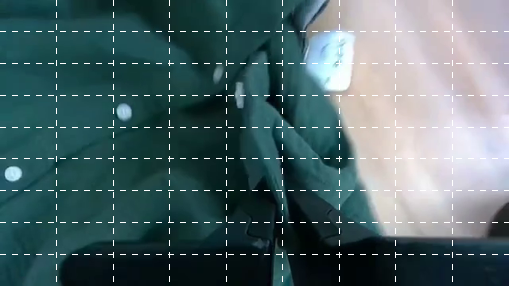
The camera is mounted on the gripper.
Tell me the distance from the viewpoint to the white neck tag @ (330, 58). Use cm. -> 21.3 centimeters
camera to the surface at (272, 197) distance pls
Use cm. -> 8.0 centimeters
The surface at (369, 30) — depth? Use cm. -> 21.4 centimeters
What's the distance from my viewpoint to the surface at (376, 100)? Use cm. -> 20.8 centimeters
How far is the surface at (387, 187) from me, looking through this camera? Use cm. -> 20.0 centimeters
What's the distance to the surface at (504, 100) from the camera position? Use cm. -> 19.8 centimeters
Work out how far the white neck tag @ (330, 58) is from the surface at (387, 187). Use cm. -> 11.3 centimeters
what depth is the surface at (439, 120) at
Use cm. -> 20.2 centimeters
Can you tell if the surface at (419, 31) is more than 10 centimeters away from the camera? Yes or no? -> Yes
